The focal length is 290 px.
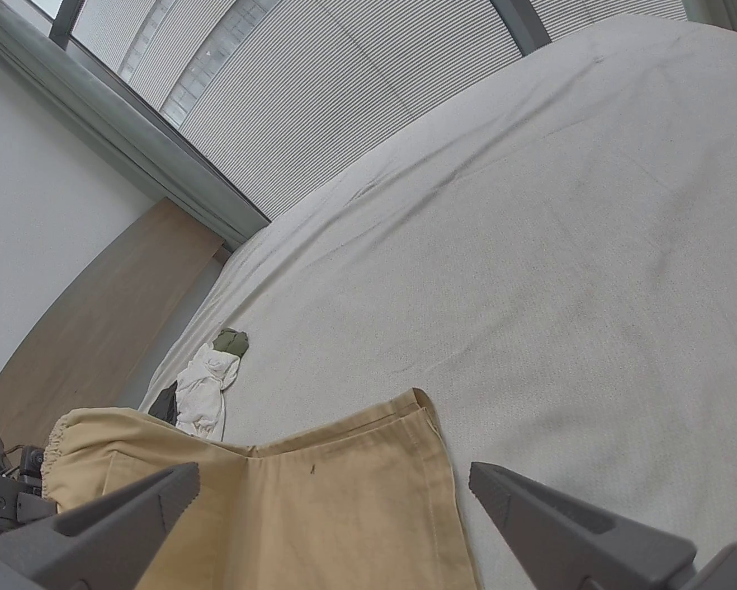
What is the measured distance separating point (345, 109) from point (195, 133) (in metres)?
0.73

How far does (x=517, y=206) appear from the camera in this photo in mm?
311

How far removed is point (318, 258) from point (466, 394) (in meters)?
0.43

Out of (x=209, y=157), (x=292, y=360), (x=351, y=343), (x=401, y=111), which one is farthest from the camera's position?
(x=209, y=157)

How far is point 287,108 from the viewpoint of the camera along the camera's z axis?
1065mm

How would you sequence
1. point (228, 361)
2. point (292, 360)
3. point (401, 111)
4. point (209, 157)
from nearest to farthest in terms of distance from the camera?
1. point (292, 360)
2. point (228, 361)
3. point (401, 111)
4. point (209, 157)

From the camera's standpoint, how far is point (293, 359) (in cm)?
39.3

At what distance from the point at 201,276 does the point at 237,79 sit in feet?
2.96

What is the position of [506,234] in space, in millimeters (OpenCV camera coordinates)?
(146, -65, 293)

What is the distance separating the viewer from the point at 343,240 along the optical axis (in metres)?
0.55

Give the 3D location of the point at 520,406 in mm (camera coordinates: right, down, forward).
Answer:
(103, 71, 175)

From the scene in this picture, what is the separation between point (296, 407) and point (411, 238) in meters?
0.27

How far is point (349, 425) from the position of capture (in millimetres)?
239

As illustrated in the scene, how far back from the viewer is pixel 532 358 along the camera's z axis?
19.2 cm

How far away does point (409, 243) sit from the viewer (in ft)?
1.31

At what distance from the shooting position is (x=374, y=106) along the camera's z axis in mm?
1045

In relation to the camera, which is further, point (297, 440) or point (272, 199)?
point (272, 199)

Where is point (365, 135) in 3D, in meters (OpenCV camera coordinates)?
(0.001, -0.653, 1.120)

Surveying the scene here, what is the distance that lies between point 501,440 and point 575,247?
0.572ft

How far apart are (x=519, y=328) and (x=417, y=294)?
0.12m

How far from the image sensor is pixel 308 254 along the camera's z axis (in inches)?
24.47

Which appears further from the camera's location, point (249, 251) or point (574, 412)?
point (249, 251)

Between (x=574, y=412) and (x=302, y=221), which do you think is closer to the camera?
(x=574, y=412)
